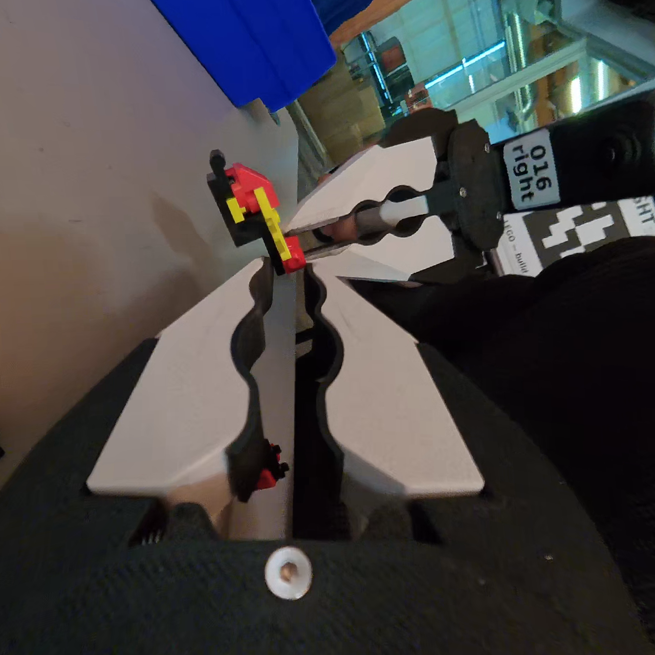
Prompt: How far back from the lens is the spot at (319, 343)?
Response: Somewhere near 10.9 centimeters.

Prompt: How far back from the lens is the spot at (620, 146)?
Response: Somewhere near 18.6 centimeters.

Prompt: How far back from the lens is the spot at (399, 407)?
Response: Somewhere near 8.1 centimeters.

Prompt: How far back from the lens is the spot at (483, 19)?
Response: Somewhere near 492.4 centimeters.

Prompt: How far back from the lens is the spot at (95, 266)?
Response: Somewhere near 15.2 centimeters.

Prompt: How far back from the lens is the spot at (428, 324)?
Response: Somewhere near 39.5 centimeters.

